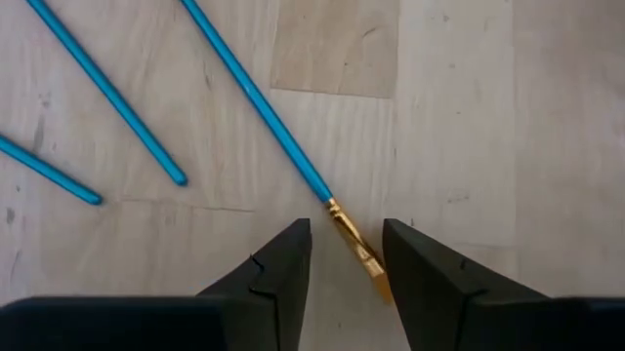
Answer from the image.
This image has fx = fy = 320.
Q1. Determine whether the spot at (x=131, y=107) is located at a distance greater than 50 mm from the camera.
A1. Yes.

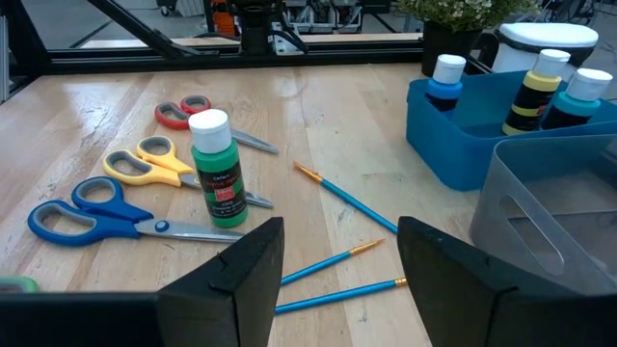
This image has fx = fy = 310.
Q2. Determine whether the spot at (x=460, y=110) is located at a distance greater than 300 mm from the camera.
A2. Yes.

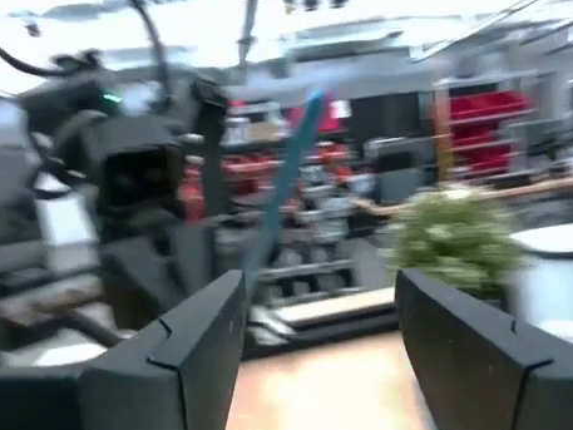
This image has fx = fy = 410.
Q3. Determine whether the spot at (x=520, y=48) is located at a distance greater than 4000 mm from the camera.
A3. Yes.

